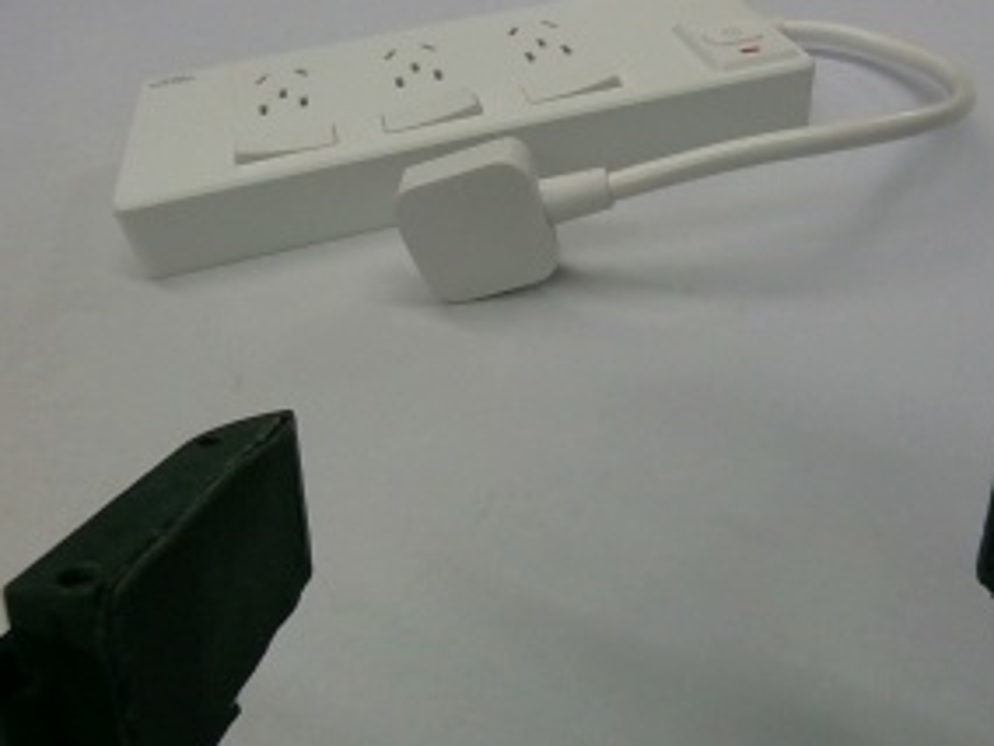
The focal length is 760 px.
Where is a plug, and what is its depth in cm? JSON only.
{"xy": [477, 211], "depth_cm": 18.7}
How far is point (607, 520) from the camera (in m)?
0.155
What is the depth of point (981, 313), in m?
0.189
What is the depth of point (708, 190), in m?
0.235
